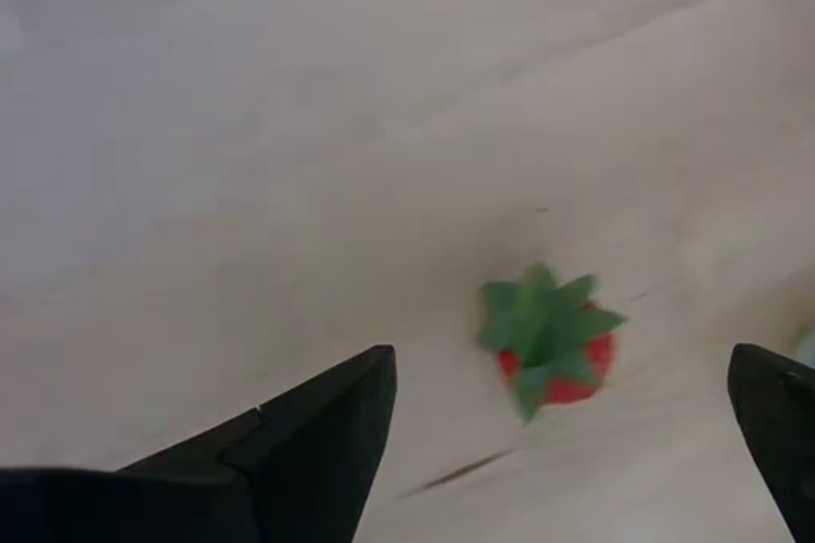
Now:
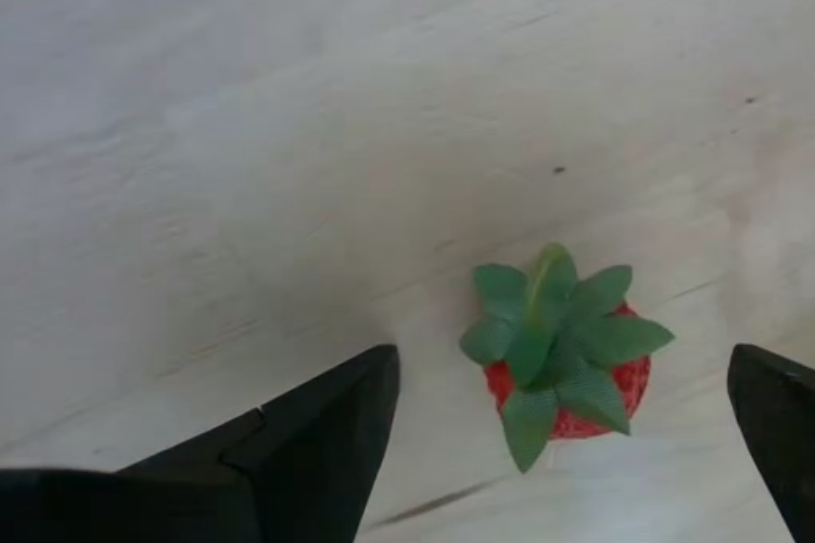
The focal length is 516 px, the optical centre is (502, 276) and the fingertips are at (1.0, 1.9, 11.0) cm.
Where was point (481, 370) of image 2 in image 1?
[492, 358]
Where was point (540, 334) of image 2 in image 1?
[532, 327]
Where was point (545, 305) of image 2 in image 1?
[535, 307]
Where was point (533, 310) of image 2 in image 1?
[525, 311]
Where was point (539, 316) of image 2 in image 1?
[530, 315]
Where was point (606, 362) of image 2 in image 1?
[579, 343]
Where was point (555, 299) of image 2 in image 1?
[541, 302]
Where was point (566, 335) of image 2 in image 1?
[550, 327]
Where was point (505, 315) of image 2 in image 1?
[507, 316]
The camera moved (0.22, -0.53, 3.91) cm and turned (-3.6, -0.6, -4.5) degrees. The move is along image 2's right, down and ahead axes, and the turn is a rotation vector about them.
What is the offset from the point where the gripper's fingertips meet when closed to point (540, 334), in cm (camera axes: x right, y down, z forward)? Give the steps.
Match in image 1: (532, 327)
Lens distortion: small
With the camera's turn undone = (532, 327) rotated by (3.6, 0.6, 4.5) degrees = (534, 297)
Parallax in y = 297 − 334 = -37 px
Pixels from centre = 297 − 276 = 21 px
Depth = (focal length × move down − pixels from centre × move ahead) ÷ parallax = (516 × (-0.53) − 21 × 3.91) ÷ (-37) = (-273.48 − 82.11) ÷ (-37) = -355.59 ÷ (-37) = 9.6 cm
Right of the camera = (x − centre x) × depth ÷ focal length = (540 − 502) × 9.6 ÷ 516 = 0.7 cm
Down from the camera = (y − centre y) × depth ÷ focal length = (334 − 276) × 9.6 ÷ 516 = 1.1 cm
From the fingertips = (right, down, depth) − fingertips = (0.7, 1.1, 9.6) − (1.0, 1.9, 11.0) = (-0.3, -0.8, -1.4) cm
Between the fingers? maybe
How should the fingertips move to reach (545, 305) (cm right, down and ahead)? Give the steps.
Match in image 1: (535, 307)
Lens distortion: small
With the camera's turn undone = (535, 307) rotated by (3.6, 0.6, 4.5) degrees = (539, 277)
Parallax in y = 277 − 305 = -28 px
Pixels from centre = 277 − 276 = 1 px
Depth = (focal length × move down − pixels from centre × move ahead) ÷ parallax = (516 × (-0.53) − 1 × 3.91) ÷ (-28) = (-273.48 − 3.91) ÷ (-28) = -277.39 ÷ (-28) = 9.9 cm
Right of the camera = (x − centre x) × depth ÷ focal length = (545 − 502) × 9.9 ÷ 516 = 0.8 cm
Down from the camera = (y − centre y) × depth ÷ focal length = (305 − 276) × 9.9 ÷ 516 = 0.6 cm
From the fingertips = (right, down, depth) − fingertips = (0.8, 0.6, 9.9) − (1.0, 1.9, 11.0) = (-0.2, -1.3, -1.1) cm
Between the fingers? maybe
